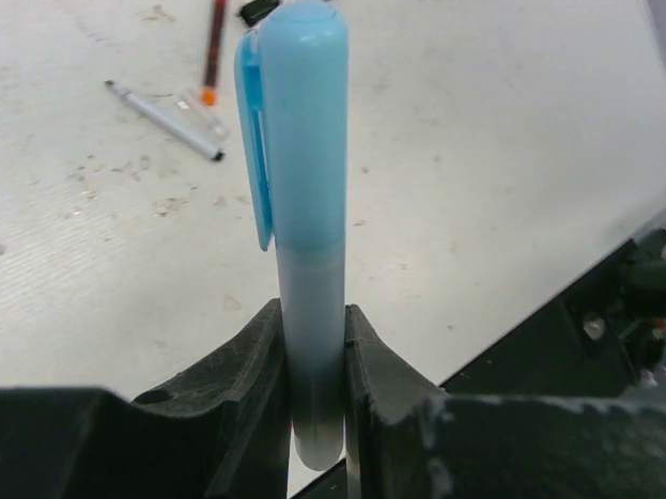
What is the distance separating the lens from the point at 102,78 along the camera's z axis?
0.303 m

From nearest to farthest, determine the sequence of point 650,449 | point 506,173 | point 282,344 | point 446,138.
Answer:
1. point 650,449
2. point 282,344
3. point 446,138
4. point 506,173

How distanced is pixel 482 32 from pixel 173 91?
0.310 meters

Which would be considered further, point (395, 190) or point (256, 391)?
point (395, 190)

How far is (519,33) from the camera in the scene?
18.92 inches

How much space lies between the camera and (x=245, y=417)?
6.4cm

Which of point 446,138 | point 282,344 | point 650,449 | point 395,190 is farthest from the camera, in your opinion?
point 446,138

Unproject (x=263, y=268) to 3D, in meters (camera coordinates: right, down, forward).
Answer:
(-0.051, 0.014, 0.339)

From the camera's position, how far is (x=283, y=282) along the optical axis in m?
0.094

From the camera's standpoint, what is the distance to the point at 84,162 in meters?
0.294

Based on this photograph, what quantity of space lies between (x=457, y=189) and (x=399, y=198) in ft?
0.213

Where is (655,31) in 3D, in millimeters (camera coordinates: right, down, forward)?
(420, -283, 599)

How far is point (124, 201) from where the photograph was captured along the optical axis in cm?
30.2

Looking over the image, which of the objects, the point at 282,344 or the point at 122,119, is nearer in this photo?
the point at 282,344

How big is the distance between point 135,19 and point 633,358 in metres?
0.582

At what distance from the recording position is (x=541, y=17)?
1.636 feet

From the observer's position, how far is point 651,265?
47.2 centimetres

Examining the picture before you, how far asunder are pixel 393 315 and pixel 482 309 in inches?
3.83

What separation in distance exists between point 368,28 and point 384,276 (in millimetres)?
213

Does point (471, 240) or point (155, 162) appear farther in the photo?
point (471, 240)

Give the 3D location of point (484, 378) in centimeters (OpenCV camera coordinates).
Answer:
(13.8, 11.8, 41.7)

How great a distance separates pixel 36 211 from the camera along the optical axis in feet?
0.919

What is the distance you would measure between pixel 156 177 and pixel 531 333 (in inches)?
14.38
